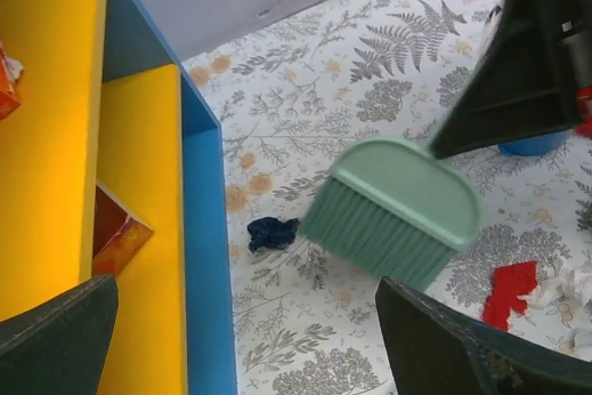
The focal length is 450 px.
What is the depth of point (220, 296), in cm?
51.3
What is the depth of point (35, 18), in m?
0.340
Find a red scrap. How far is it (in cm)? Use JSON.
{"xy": [515, 280], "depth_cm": 43.8}
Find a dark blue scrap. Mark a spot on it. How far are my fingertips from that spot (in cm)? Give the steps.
Where the fingertips would meet: at (246, 287), depth ≈ 14.9 cm
Dark blue scrap: at (274, 234), depth ≈ 50.5 cm
Ahead = object depth - fingertip depth = 50.5 - 14.9 = 35.6 cm
Right of the fingertips ≈ 2.8 cm
Down from the fingertips ≈ -1.7 cm
Distance = √(ahead² + right² + down²) = √(35.6² + 2.8² + (-1.7)²) = 35.8 cm
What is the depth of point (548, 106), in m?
0.259
